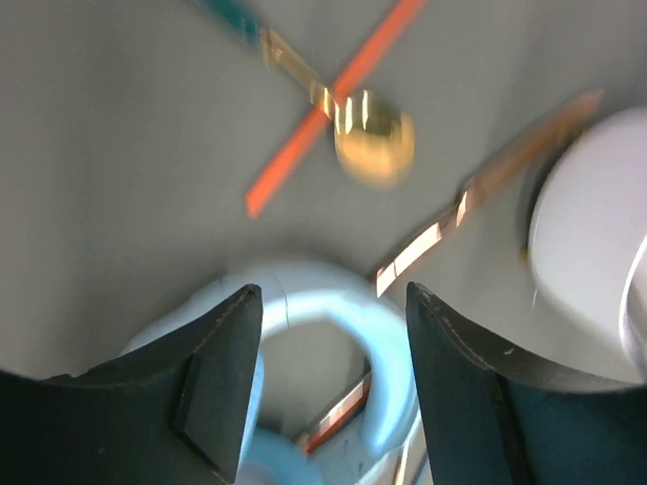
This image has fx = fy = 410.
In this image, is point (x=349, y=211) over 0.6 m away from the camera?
No
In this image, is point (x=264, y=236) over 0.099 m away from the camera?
Yes
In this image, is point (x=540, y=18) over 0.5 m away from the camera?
No
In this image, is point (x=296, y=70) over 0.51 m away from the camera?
No
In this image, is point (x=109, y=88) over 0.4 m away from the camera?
No
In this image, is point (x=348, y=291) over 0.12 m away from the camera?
Yes
